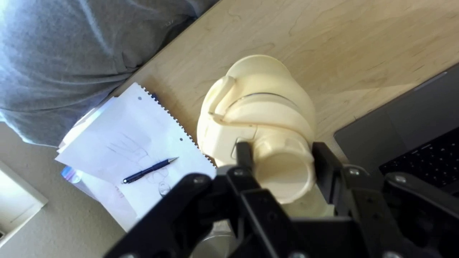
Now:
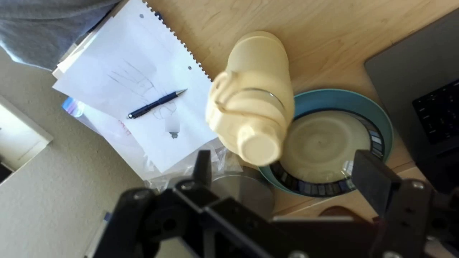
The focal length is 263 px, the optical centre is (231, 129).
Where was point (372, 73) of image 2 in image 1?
[341, 143]
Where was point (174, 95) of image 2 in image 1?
[167, 162]
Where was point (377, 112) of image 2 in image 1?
hidden
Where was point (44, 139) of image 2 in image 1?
[39, 202]
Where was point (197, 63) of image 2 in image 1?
[188, 135]
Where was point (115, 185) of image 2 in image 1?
[104, 245]
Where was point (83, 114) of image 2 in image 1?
[80, 181]
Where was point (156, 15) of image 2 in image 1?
[152, 97]
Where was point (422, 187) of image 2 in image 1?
on the gripper
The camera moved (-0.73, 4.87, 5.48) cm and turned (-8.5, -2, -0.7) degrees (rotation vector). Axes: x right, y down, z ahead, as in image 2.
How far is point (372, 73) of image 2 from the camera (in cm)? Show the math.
Match in image 1: (341, 143)
Lens distortion: small
Corrected for the turn = (341, 143) rotated by (8.5, 2, 0.7) degrees = (352, 105)
Shift in y = 105 - 73 = 32 px
Pixels from centre = 105 - 129 = -24 px
Depth = (focal length * move down - pixels from centre * move ahead) / shift = (263 * 4.87 - (-24) * 5.48) / 32 = (1280.81 - (-131.52)) / 32 = 1412.33 / 32 = 44.1 cm
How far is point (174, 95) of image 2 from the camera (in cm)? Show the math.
Match in image 1: (167, 162)
Lens distortion: small
Corrected for the turn = (167, 162) rotated by (8.5, 2, 0.7) degrees = (177, 122)
Shift in y = 122 - 95 = 27 px
Pixels from centre = 122 - 129 = -7 px
Depth = (focal length * move down - pixels from centre * move ahead) / shift = (263 * 4.87 - (-7) * 5.48) / 27 = (1280.81 - (-38.36)) / 27 = 1319.17 / 27 = 48.9 cm
